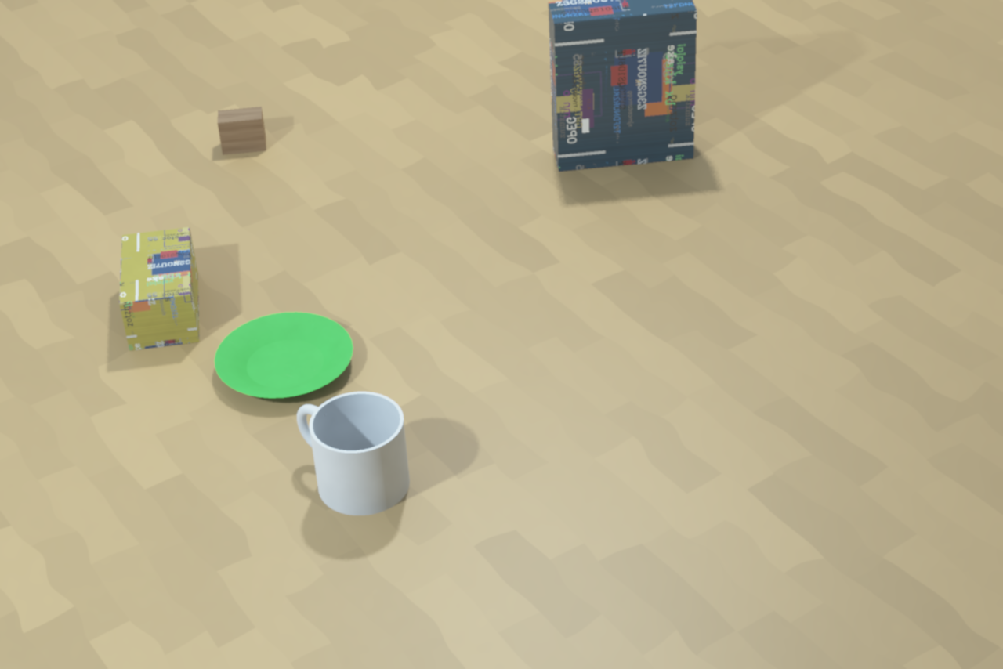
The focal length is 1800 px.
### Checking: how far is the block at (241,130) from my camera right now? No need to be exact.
7 ft

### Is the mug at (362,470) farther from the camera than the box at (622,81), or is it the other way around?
The box

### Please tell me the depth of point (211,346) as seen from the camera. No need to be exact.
6 ft

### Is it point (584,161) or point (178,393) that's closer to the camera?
Point (178,393)

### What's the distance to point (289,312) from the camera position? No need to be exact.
7 ft

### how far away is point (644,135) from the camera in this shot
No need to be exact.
7 ft

